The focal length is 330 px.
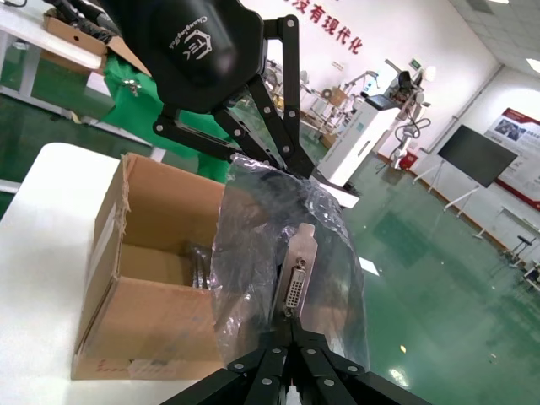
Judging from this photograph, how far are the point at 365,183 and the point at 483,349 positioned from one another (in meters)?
2.845

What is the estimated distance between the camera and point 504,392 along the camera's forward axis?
7.625 feet

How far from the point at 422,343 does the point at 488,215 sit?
4552 mm

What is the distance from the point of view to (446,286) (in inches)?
133.90

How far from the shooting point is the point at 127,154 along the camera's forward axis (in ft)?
1.548

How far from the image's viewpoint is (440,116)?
649.8cm

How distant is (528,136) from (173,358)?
277.37 inches

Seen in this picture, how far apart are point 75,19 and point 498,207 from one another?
653.4cm

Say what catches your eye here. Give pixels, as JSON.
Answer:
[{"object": "graphics card", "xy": [295, 273]}]

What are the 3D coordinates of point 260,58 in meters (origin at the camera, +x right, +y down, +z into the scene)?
(-0.007, -0.088, 0.199)

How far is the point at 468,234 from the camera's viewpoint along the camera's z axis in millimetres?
5761

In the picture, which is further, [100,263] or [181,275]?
[181,275]

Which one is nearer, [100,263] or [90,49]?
[100,263]

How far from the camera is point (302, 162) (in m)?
0.214

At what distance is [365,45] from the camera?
5.672 m

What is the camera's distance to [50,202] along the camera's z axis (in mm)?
543

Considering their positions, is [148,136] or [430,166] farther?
[430,166]

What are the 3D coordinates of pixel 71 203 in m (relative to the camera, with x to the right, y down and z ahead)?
(-0.348, -0.002, 0.569)
